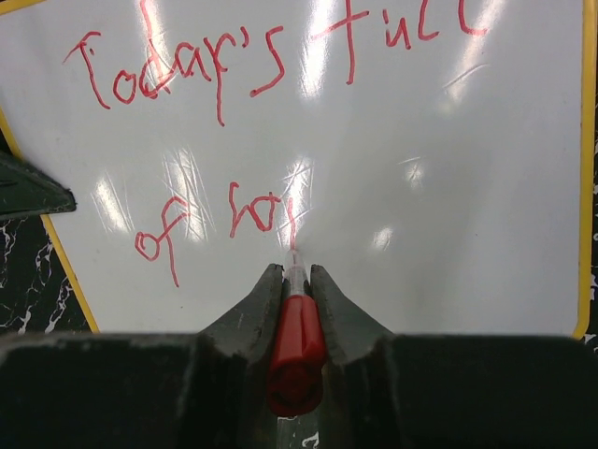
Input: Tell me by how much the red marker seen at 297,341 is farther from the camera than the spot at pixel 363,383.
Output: about 3.9 cm
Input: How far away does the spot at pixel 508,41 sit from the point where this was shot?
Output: about 18.8 cm
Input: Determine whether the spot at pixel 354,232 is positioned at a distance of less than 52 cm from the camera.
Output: yes
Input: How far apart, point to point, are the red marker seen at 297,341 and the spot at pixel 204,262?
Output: about 18.4 cm
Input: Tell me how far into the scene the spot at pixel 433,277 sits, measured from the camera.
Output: about 23.3 cm
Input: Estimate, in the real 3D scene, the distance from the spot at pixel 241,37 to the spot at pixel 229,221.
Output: about 11.1 cm
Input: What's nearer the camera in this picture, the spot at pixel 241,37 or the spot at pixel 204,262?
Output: the spot at pixel 241,37
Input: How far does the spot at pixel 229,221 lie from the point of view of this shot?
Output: about 24.3 cm
